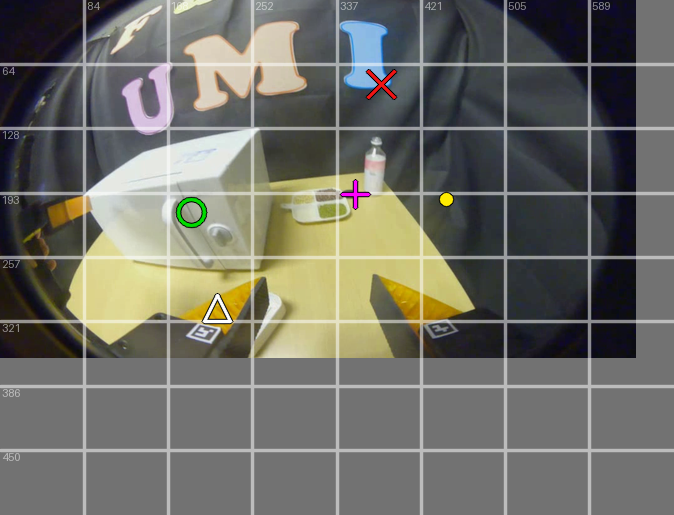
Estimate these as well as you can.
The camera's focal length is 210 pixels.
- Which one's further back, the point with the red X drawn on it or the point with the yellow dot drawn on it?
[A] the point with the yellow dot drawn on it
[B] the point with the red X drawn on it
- A
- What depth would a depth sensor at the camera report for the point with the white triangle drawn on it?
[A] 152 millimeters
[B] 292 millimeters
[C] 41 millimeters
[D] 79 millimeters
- D
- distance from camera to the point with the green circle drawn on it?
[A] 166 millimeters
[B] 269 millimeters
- B
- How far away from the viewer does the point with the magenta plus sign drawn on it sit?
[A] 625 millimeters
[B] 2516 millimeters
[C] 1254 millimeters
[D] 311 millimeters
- A
